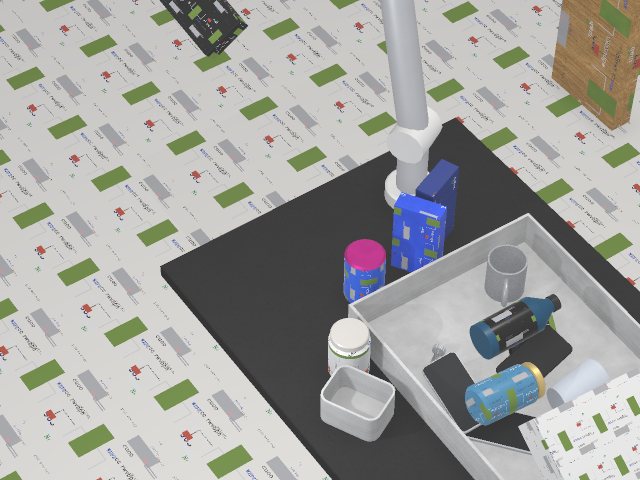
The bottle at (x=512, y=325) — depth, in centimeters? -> 311
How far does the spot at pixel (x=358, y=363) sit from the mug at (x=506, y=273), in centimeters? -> 38
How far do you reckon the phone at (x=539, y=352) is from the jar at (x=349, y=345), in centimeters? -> 34
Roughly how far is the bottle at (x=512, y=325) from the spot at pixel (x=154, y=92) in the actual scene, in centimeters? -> 169
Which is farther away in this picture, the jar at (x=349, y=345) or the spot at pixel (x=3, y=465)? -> spot at pixel (x=3, y=465)
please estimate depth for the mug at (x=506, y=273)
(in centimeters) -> 331
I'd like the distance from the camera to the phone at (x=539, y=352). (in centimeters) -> 315
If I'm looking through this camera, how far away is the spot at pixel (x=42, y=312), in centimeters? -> 406
